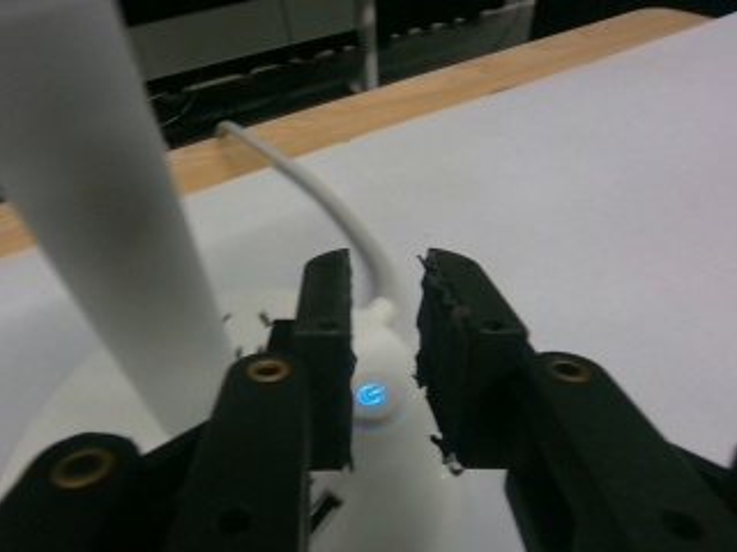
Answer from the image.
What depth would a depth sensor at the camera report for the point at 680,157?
0.27 meters
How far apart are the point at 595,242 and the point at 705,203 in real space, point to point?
0.06 meters
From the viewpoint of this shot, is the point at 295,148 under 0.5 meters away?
yes
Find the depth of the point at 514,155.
0.28 meters
